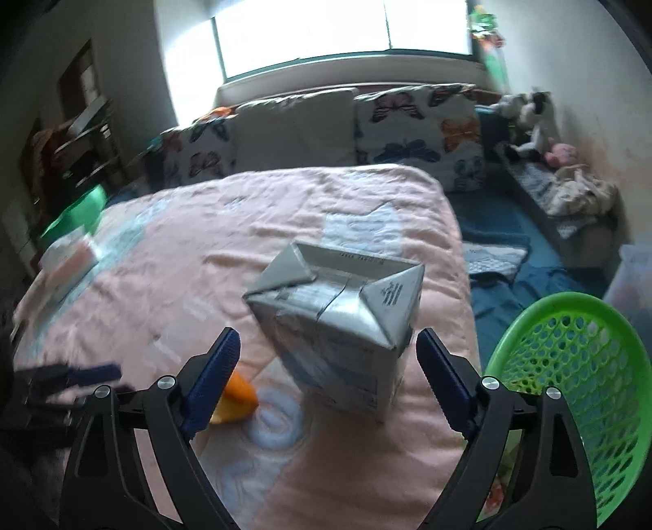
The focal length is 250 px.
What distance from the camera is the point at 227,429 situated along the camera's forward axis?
0.14m

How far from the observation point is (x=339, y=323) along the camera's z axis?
0.281ft

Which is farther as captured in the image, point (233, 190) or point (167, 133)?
point (167, 133)

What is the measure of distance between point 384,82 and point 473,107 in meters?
0.79

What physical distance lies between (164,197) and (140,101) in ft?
4.58

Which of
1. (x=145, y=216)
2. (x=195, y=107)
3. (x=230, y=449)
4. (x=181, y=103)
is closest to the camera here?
(x=230, y=449)

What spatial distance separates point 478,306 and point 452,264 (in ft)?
1.24

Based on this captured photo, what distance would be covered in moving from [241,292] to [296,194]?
0.20 m

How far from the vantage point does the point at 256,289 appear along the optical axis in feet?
0.36

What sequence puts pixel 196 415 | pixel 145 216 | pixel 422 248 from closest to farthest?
1. pixel 196 415
2. pixel 422 248
3. pixel 145 216

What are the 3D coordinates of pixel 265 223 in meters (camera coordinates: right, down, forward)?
(-0.085, -0.055, 0.336)

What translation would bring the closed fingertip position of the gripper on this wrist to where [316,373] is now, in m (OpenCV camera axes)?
(-0.007, 0.021, -0.008)

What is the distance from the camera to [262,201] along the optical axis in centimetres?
39.0

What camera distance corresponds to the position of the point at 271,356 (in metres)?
0.19

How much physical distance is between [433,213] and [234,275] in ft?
0.84

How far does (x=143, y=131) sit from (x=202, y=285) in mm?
1801

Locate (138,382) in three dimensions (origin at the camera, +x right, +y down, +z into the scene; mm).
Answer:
(-182, 115, 170)

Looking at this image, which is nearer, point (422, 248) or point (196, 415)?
point (196, 415)

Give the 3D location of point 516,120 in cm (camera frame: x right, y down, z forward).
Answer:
(85.8, -65.0, 75.7)

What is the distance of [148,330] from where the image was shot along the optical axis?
0.716ft

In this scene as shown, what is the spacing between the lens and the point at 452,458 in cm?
10.4

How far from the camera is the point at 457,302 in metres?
0.20

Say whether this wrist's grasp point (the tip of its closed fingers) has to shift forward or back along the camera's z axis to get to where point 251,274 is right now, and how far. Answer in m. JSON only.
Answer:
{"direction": "forward", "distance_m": 0.132}

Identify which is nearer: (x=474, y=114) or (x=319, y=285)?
(x=319, y=285)

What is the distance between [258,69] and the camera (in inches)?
59.84

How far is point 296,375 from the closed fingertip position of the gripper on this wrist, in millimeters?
39

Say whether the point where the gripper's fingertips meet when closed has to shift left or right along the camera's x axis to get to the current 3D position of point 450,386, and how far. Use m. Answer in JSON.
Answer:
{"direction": "right", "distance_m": 0.042}
